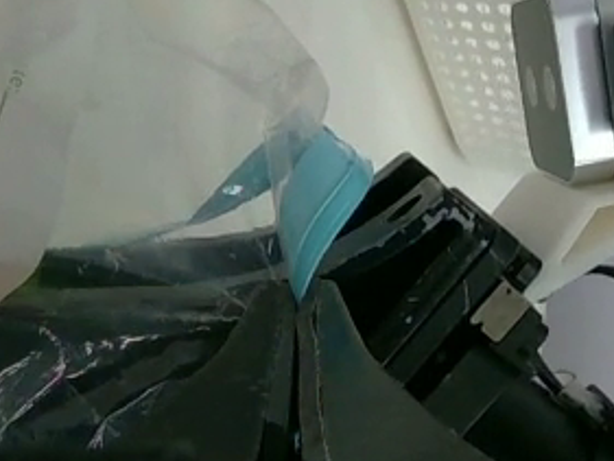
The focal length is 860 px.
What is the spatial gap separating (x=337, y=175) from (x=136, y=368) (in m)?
0.054

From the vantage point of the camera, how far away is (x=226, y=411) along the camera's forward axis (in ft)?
0.292

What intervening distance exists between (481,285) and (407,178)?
49 mm

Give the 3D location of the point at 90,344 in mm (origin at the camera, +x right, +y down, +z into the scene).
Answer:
(-41, 22, 164)

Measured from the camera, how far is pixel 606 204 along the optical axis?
179mm

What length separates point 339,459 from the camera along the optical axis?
0.075m

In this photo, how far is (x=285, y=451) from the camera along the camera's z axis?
0.084 metres

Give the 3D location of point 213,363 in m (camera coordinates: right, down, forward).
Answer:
(-0.011, 0.016, 0.104)

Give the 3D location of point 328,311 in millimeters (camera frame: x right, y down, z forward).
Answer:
(3, 12, 126)

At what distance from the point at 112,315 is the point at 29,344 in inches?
0.68

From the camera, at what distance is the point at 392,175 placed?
0.210 m

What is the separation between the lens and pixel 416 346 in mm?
165

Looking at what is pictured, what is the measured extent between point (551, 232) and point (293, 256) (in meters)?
0.075

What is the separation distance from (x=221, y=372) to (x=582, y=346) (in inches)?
27.66

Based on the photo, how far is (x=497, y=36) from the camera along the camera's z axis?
430 mm

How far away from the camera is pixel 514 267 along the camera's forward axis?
175 mm

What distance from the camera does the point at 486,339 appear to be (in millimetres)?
167
